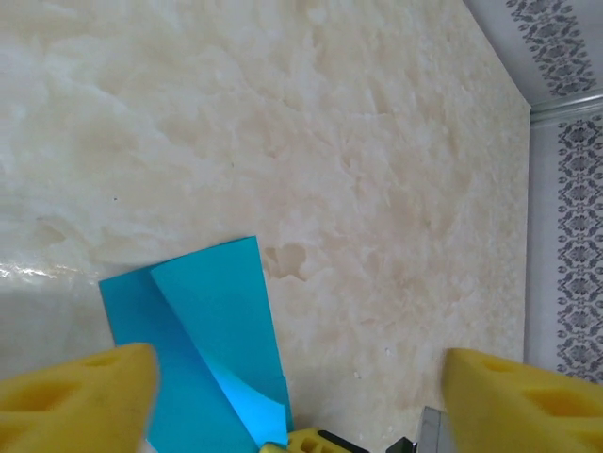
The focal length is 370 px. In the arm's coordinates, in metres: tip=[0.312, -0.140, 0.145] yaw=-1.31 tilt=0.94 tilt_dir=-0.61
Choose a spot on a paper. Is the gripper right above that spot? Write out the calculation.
Paper: at (203, 321)
Spot straight below the gripper: (109, 313)
Gap right in the image ≈ 0.053 m
Gap up in the image ≈ -0.010 m
Image right, in the arm's axes = (cos(yaw), sin(yaw)) = (cos(-1.31), sin(-1.31)) = (0.258, -0.966)
Image up, in the arm's axes = (-sin(yaw), cos(yaw)) = (0.966, 0.258)
Move = gap right × image right + gap up × image up = 0.053 × (0.258, -0.966) + (-0.010) × (0.966, 0.258) = (0.004, -0.054) m
New position = tip + move = (0.312, -0.140) + (0.004, -0.054) = (0.316, -0.194) m
Length of the move = √(0.004² + (-0.054)²) = 0.054 m
Lined up (within 0.02 m)? 0.054 ≥ 0.02, so no
